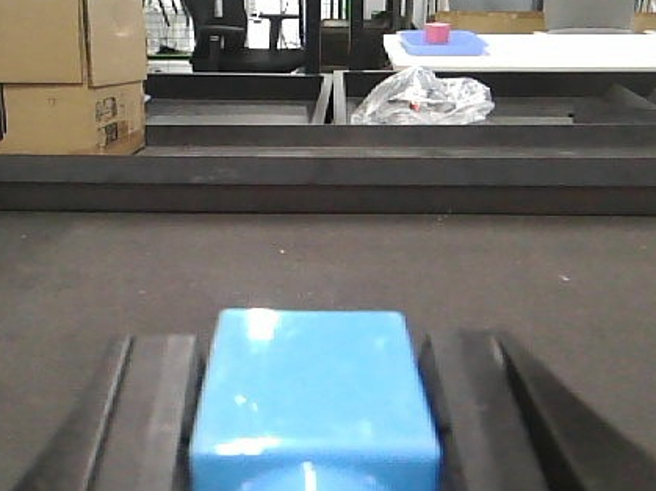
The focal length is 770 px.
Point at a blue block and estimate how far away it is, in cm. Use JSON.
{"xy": [312, 383], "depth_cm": 9.4}
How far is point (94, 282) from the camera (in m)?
0.784
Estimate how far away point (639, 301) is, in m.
0.736
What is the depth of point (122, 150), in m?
1.057
